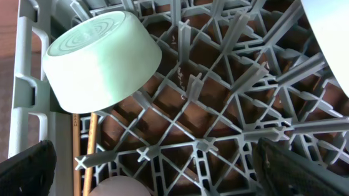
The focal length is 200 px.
- lateral and vertical fingertip move to the rack @ column 25, row 65: Left 0.12 meters / up 0.01 meters
- the mint-green bowl @ column 100, row 59 up/down offset (gripper frame): Up 0.02 meters
- the mint-green bowl @ column 100, row 59 lateral position vs fingertips: Left 0.04 meters
